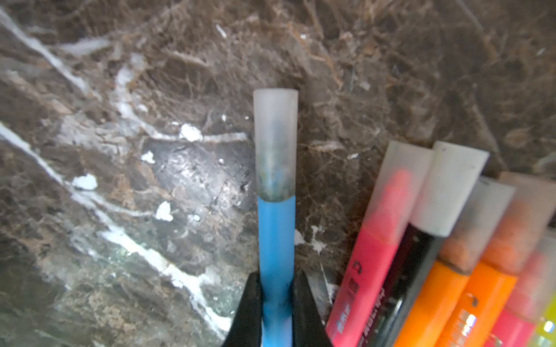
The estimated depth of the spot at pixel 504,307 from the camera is 8.6cm.
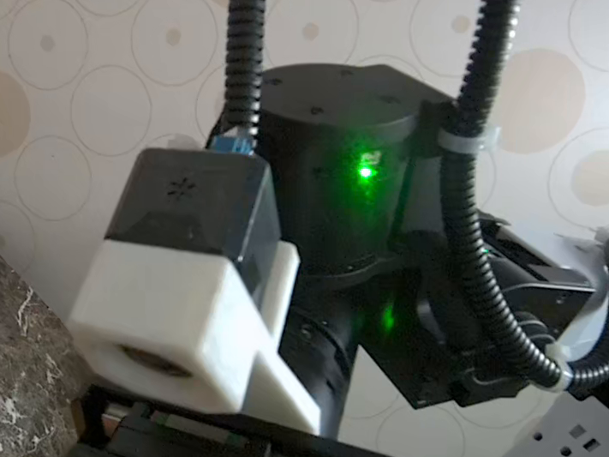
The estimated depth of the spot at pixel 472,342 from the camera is 24.8cm.
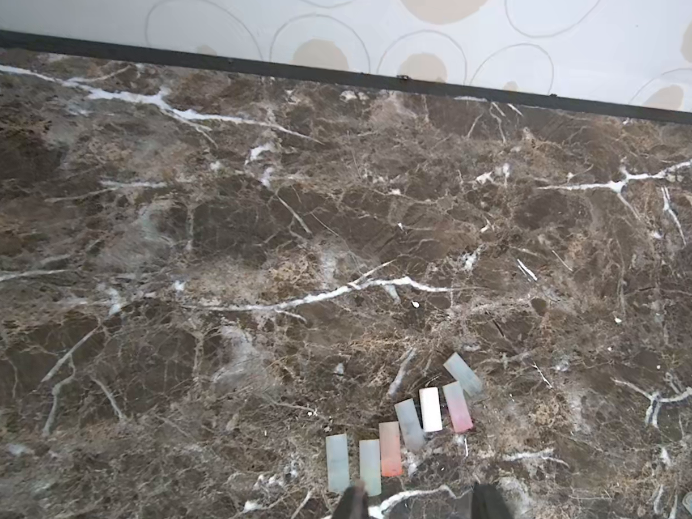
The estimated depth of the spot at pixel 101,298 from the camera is 32.2cm.
